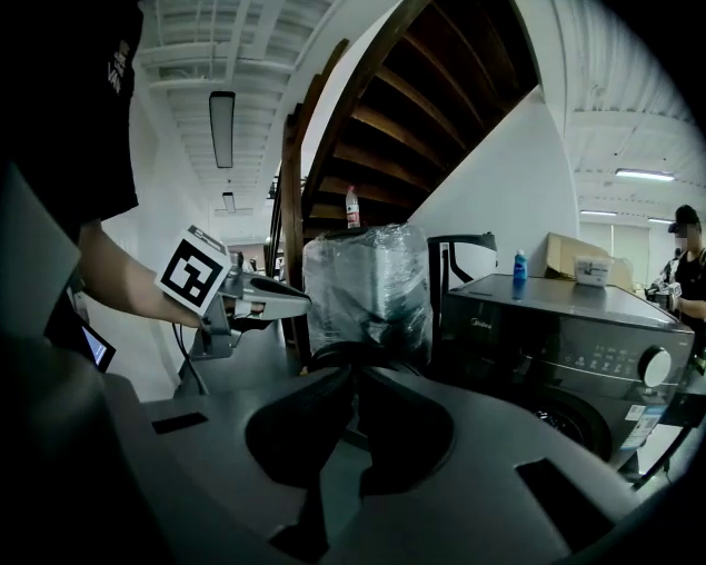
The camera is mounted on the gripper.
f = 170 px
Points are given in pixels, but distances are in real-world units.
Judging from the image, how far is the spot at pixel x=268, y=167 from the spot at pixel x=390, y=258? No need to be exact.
It comes to 115 in.
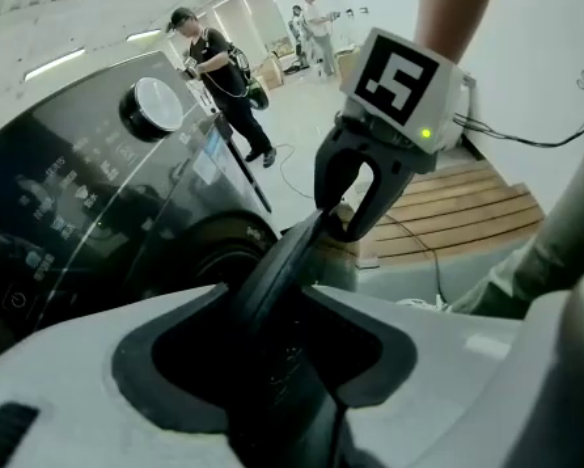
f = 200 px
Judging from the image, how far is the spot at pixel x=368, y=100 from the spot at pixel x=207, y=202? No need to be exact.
It comes to 8 in.
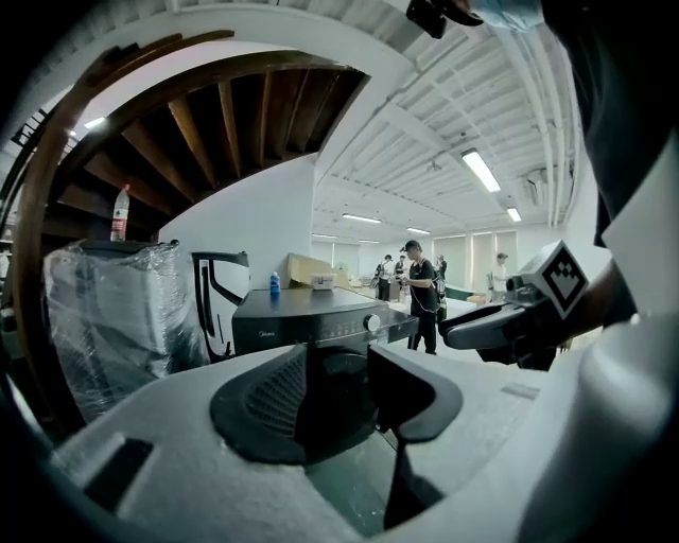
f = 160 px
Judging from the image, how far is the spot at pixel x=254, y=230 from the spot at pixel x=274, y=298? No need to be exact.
It comes to 50 in.
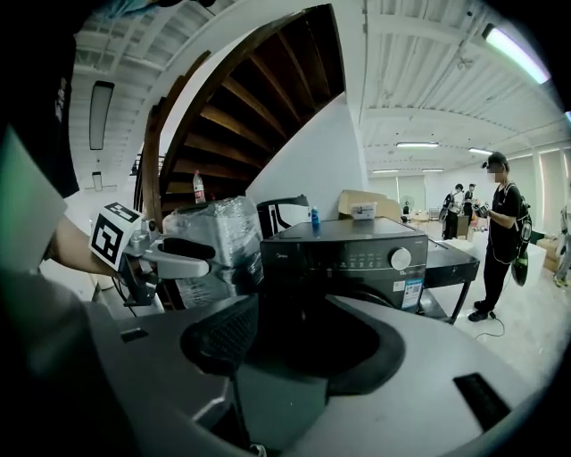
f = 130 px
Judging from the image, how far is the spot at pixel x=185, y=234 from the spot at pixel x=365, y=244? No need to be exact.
It comes to 36 in.
